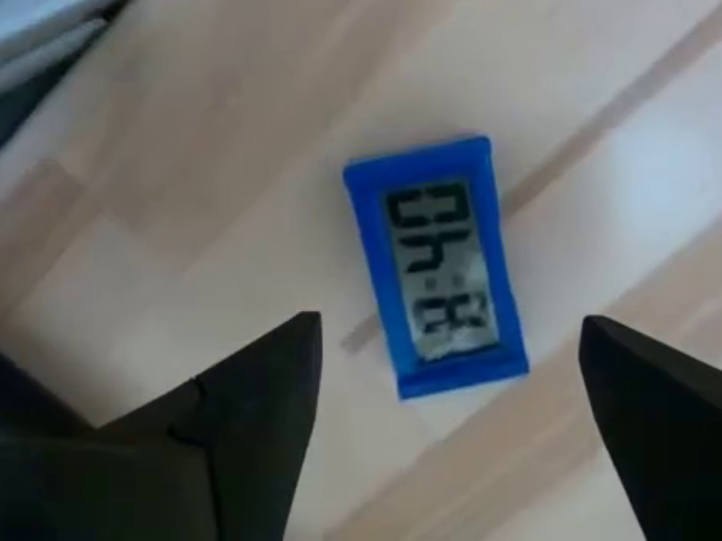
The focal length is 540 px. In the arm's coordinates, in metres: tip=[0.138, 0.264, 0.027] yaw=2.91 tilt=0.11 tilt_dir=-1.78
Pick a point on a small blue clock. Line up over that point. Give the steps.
Small blue clock: pixel (423, 190)
Spot straight below the gripper: (443, 287)
Offset right in the picture ≈ -0.006 m
Offset up in the picture ≈ 0.025 m
Picture right, in the arm's axes = (cos(yaw), sin(yaw)) = (cos(2.91), sin(2.91)) = (-0.973, 0.230)
Picture up, in the arm's axes = (-sin(yaw), cos(yaw)) = (-0.230, -0.973)
Move = offset right * picture right + offset up * picture up = -0.006 * (-0.973, 0.230) + 0.025 * (-0.230, -0.973) = (0.000, -0.026) m
Goal = tip + move = (0.138, 0.264) + (0.000, -0.026) = (0.138, 0.238) m
Distance to move = sqrt(0.000^2 + (-0.026)^2) = 0.026 m
Already lined up (within 0.02 m)? 0.026 >= 0.02, so no
